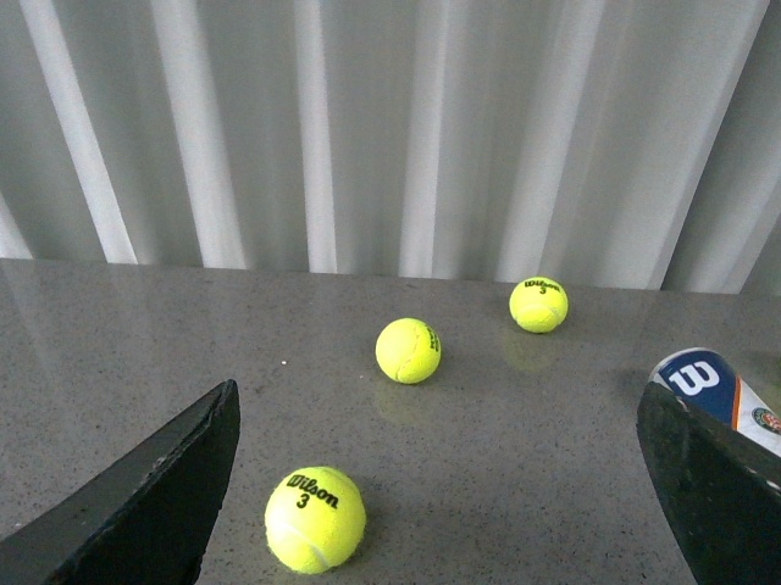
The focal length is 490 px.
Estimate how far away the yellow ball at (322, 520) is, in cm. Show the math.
Real size ≈ 6.7 cm
Endpoints: (265, 520), (365, 520)
Size in the image = 365 - 265 = 100 px
Distance = focal length * real size / size in the image = 490 * 6.7 / 100 = 32.8 cm
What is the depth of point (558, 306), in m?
0.575
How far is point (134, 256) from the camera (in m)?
0.698
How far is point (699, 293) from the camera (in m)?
0.724
